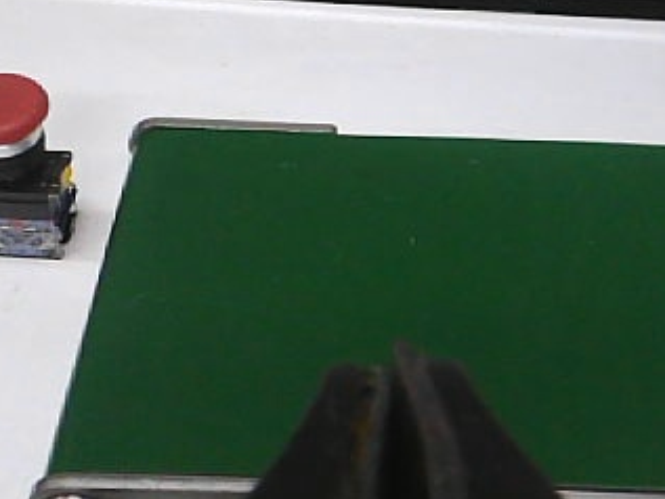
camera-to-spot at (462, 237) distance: 36.8 cm.
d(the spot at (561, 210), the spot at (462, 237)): 4.0 cm.
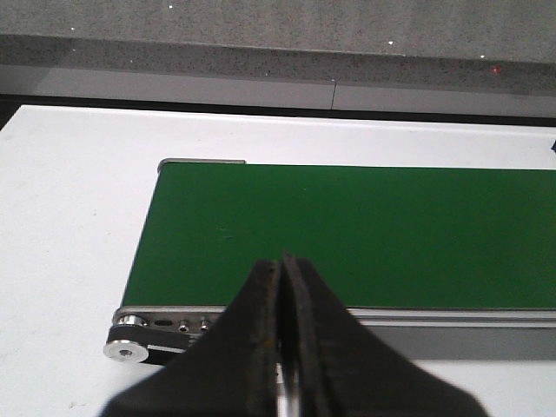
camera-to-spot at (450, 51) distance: 52.2 cm.
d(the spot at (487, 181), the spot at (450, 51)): 20.5 cm.
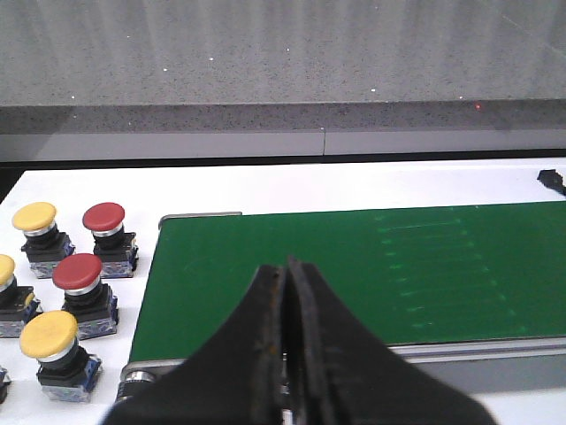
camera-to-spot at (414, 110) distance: 56.0 cm.
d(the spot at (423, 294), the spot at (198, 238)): 19.8 cm.
